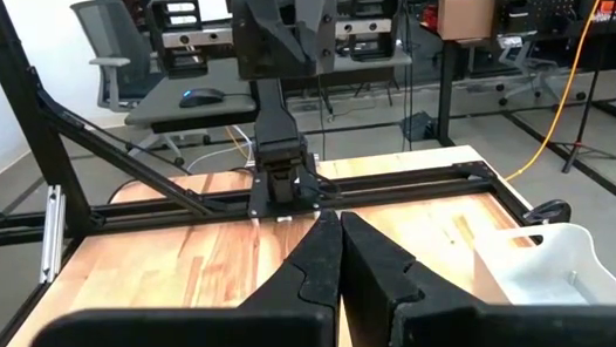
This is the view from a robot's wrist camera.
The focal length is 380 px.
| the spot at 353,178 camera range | 73.2 centimetres. |
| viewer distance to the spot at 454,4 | 206.0 centimetres. |
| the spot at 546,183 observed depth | 215.0 centimetres. |
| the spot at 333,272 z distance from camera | 7.0 centimetres. |
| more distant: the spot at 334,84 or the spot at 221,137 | The spot at 221,137. |
